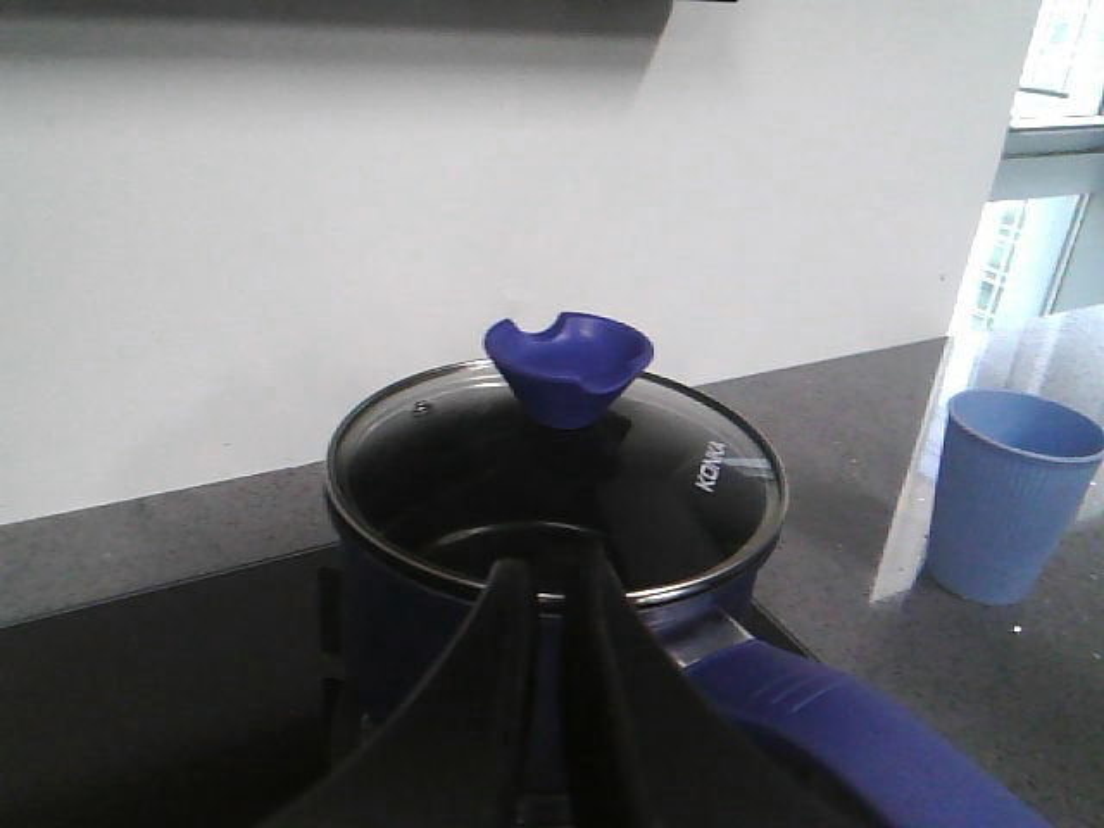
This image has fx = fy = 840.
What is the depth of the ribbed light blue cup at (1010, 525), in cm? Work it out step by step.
Actual span ≈ 11.6 cm
Opposite edges: (999, 602), (1031, 395)
Apparent span = √((1031 - 999)² + (602 - 395)²) = 209 px
Depth = focal length × actual span / apparent span = 840 × 11.6 / 209 = 46.6 cm
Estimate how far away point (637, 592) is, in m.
0.247
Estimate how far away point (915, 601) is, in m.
0.455
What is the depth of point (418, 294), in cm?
56.6
